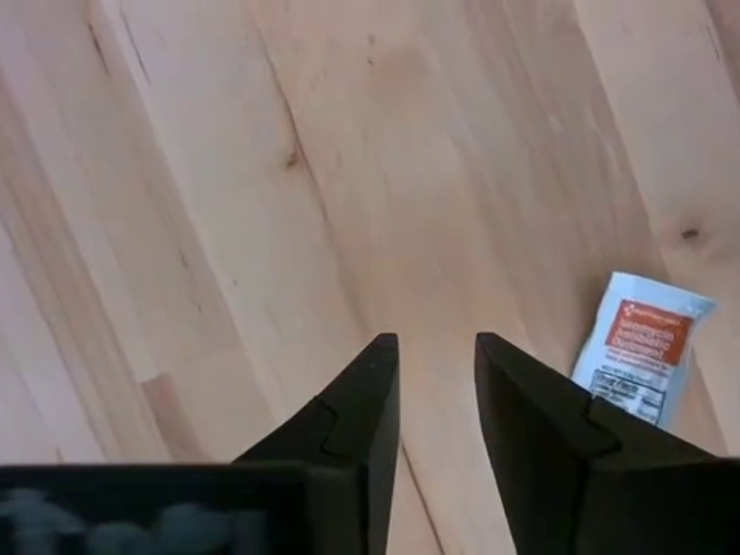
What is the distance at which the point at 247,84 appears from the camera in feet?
0.522

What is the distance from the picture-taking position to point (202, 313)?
0.174 metres

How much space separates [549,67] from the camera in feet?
0.456

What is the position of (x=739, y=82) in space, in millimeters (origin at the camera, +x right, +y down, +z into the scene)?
(100, -53, 129)

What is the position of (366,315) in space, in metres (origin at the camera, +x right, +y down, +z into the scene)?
(-0.001, 0.012, 0.162)

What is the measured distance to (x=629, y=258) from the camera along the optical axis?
0.465 feet

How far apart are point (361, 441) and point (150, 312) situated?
0.450 ft

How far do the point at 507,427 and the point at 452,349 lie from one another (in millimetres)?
72

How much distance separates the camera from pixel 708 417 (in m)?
0.143

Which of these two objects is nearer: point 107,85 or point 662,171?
point 662,171

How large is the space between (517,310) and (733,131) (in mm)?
77

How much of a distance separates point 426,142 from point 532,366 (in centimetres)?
8.5

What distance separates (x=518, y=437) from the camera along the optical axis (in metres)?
0.080

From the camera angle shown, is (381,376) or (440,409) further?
(440,409)

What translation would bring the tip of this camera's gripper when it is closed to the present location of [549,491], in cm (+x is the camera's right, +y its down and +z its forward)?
(0.8, 1.2, -3.9)

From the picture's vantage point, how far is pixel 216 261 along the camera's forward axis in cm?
17.0

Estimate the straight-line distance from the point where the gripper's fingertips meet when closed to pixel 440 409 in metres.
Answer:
0.058

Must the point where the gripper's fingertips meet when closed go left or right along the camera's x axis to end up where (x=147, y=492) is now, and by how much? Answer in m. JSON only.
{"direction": "left", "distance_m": 0.032}

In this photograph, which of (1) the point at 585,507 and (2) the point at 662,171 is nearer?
(1) the point at 585,507

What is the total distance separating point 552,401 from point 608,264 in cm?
8.5

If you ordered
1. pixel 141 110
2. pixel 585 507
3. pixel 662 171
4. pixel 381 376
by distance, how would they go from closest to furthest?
pixel 585 507 < pixel 381 376 < pixel 662 171 < pixel 141 110

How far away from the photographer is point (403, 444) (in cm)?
16.6

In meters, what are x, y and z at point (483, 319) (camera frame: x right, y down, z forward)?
(0.035, 0.013, 0.154)

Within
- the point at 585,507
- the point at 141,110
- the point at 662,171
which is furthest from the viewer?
the point at 141,110

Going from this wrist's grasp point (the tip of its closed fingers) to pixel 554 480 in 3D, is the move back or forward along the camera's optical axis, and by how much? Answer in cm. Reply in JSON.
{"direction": "back", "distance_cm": 4.0}

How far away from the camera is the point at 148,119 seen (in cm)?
16.8
